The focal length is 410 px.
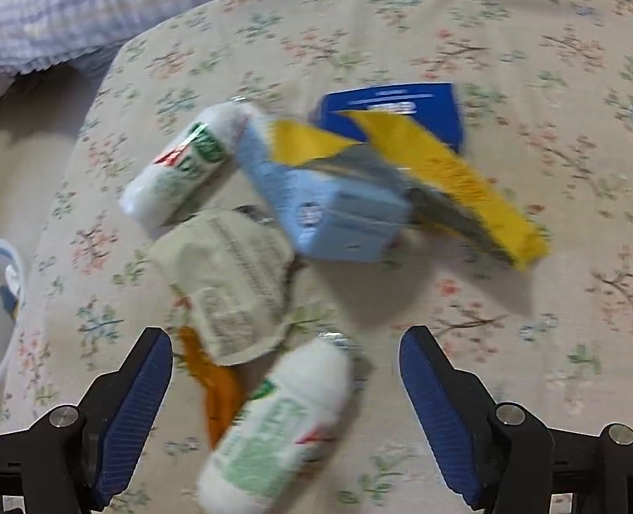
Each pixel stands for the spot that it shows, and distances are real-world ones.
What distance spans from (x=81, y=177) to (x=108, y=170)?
0.043 metres

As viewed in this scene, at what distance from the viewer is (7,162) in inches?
37.20

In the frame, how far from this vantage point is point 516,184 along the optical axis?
23.2cm

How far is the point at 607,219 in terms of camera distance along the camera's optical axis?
8.26 inches

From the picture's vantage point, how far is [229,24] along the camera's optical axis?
1.143 feet

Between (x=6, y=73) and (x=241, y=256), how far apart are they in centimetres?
104.3

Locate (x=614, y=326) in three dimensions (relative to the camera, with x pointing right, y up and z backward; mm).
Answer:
(170, -43, -188)

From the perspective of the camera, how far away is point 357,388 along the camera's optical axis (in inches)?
8.40

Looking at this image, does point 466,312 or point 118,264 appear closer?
point 466,312

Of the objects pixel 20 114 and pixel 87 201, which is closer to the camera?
pixel 87 201

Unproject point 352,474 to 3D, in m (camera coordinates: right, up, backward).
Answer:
(0.020, -0.115, -0.196)

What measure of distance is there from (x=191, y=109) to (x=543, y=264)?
29.3cm

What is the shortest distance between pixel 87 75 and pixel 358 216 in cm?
111.7

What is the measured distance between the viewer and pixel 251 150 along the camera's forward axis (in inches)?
8.40

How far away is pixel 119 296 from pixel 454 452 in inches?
10.25

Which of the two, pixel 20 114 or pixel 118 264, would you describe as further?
pixel 20 114

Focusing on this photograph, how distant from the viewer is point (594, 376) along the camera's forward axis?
0.182 m

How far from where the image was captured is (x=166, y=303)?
0.261m

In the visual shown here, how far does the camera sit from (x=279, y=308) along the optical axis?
23.5cm

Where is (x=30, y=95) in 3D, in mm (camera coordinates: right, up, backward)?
(-952, 529, -1059)

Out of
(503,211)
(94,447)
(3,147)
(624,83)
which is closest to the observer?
(94,447)

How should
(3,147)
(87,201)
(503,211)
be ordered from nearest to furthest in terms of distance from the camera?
(503,211)
(87,201)
(3,147)

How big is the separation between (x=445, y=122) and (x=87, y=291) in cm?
28.3
